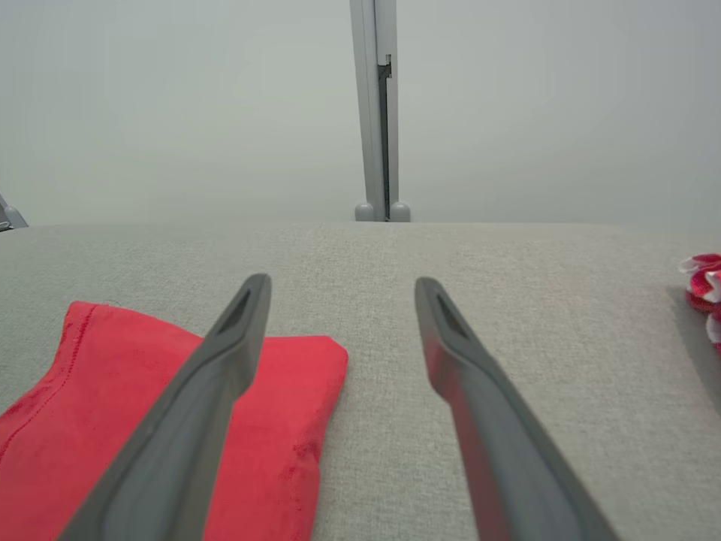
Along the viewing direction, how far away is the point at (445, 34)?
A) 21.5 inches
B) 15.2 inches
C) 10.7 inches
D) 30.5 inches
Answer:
A) 21.5 inches
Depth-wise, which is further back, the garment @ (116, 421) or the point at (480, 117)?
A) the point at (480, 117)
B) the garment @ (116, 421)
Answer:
A) the point at (480, 117)
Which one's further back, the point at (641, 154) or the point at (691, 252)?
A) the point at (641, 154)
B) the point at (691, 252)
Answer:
A) the point at (641, 154)
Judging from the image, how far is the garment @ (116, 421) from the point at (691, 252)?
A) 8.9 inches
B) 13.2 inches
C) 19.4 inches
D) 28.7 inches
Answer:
C) 19.4 inches
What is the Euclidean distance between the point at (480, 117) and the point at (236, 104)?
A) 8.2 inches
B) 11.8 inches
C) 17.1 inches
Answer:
C) 17.1 inches
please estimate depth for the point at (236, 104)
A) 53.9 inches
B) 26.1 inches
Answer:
B) 26.1 inches
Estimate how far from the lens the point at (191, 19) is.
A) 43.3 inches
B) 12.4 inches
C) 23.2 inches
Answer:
C) 23.2 inches
